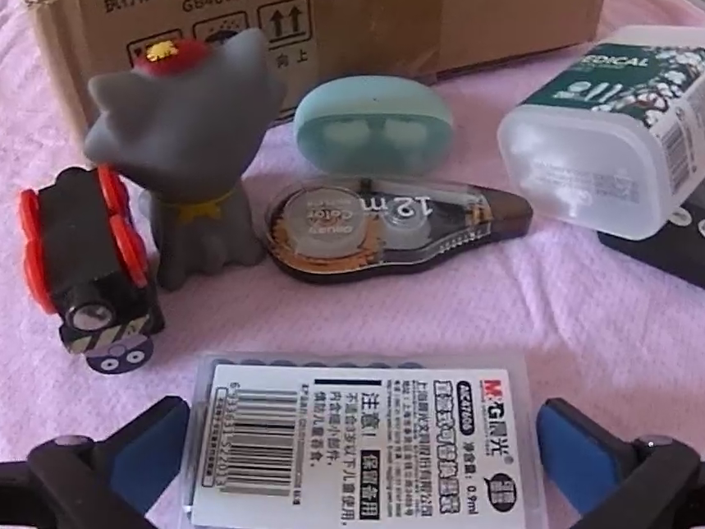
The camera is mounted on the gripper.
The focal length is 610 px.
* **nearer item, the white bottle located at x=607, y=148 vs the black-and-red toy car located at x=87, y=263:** The black-and-red toy car
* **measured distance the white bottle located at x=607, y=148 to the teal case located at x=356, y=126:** 9 cm
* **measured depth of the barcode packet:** 14 cm
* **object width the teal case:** 6 cm
